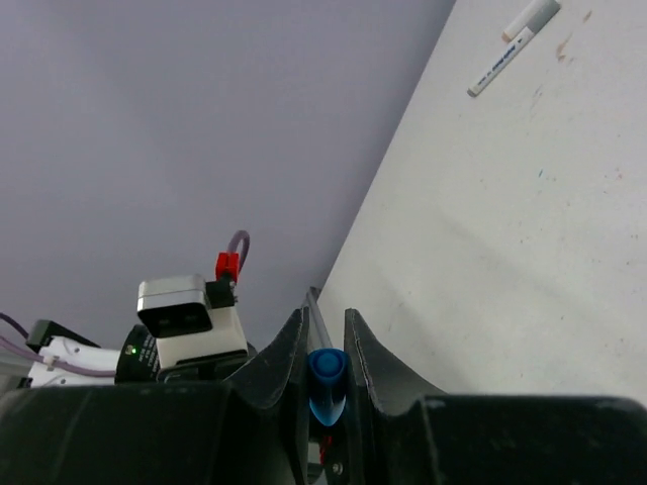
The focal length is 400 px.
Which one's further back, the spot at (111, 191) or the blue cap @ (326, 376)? The spot at (111, 191) is more distant.
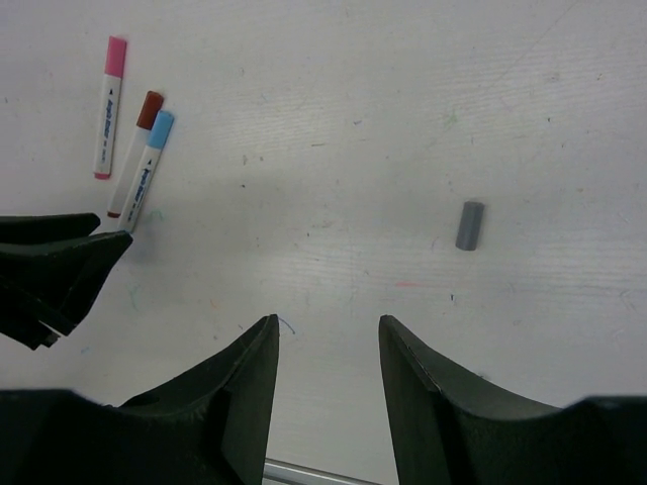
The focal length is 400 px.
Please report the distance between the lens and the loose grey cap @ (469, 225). That's 25.1 cm.
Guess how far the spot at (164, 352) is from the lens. 38.7 cm or so.
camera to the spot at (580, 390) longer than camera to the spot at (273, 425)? no
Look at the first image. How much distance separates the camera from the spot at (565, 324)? Somewhere near 28.6 cm.
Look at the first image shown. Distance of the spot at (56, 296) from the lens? About 70.3 cm.
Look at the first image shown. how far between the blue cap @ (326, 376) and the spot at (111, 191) I get 66.2 cm.
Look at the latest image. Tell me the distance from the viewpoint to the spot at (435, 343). It's roughly 28.3 cm from the lens.
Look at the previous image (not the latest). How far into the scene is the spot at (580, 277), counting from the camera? Around 28.6 cm.
